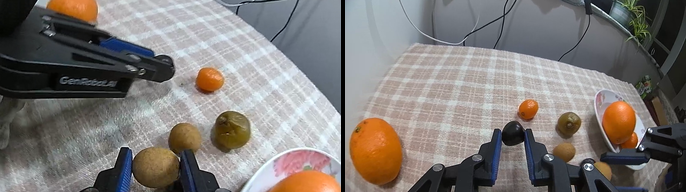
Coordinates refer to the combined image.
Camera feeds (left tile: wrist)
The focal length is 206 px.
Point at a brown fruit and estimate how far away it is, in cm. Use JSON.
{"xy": [155, 167], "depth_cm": 12.3}
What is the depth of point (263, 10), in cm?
40.4
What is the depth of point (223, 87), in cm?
21.7
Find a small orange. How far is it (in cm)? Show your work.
Position in the image: (210, 79)
Endpoints: (210, 66), (210, 93)
Apparent span = 93 - 66 = 27 px
Physical span ~ 2.7 cm
Distance from the camera = focal length * physical span / apparent span = 206 * 2.7 / 27 = 20.6 cm
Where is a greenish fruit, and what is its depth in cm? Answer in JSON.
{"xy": [231, 130], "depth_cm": 16.1}
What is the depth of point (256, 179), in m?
0.128
